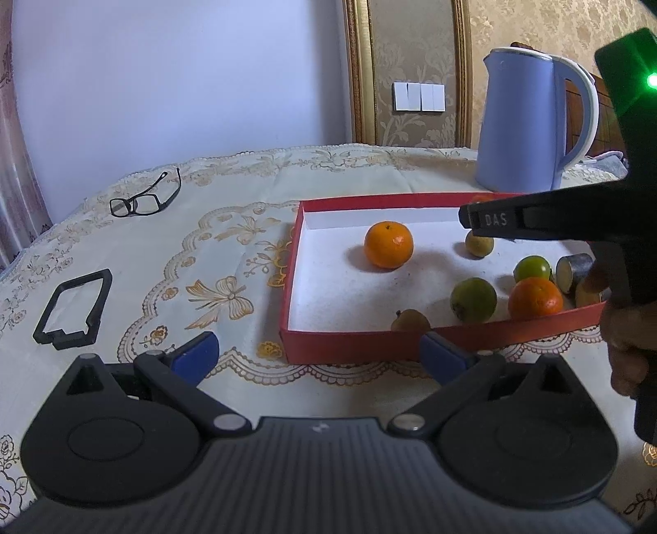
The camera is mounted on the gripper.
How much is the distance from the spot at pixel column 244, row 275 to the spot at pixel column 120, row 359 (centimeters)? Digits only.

13.9

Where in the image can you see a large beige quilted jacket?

Can't see any large beige quilted jacket

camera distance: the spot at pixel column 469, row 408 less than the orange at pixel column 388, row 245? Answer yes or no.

Yes

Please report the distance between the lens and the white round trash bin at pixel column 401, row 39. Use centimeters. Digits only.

Not in frame

